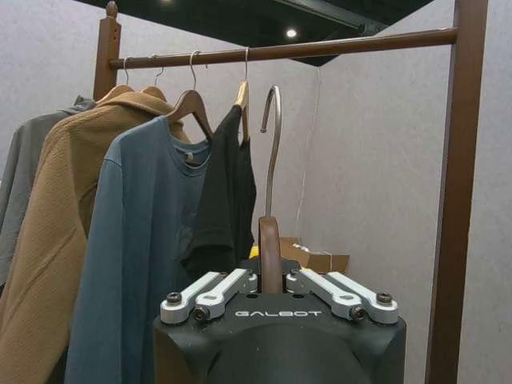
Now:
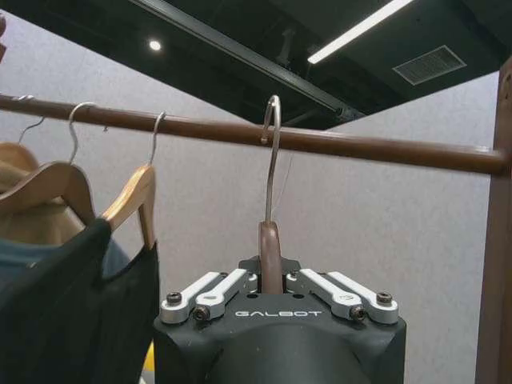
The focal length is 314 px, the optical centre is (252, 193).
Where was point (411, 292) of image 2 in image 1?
[439, 173]
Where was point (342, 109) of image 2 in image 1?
[364, 25]
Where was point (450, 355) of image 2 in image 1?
[473, 215]
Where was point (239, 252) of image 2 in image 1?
[284, 177]
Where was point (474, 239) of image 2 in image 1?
[492, 119]
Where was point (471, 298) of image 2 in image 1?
[490, 168]
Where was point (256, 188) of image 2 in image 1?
[290, 117]
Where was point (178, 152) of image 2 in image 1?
[217, 95]
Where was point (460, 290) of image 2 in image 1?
[480, 163]
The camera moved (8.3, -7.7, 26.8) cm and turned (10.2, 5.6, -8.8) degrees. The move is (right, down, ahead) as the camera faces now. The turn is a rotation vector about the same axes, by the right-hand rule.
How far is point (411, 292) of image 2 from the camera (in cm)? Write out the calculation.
In image 1: (439, 173)
Lens distortion: small
Corrected for the turn = (439, 173) rotated by (-10.2, -5.6, 8.8) degrees = (398, 254)
Shift in y = 254 - 292 = -38 px
Pixels from centre = 254 - 193 = 61 px
Depth = (focal length × move down - pixels from centre × move ahead) / shift = (314 × (-7.7) - 61 × 26.8) / (-38) = (-2417.8 - 1634.8) / (-38) = -4052.6 / (-38) = 106.6 cm
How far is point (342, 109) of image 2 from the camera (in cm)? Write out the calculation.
In image 1: (364, 25)
Lens distortion: small
Corrected for the turn = (364, 25) rotated by (-10.2, -5.6, 8.8) degrees = (342, 110)
Shift in y = 110 - 109 = 1 px, too small to triangulate
Depth ≈ 406.9 cm
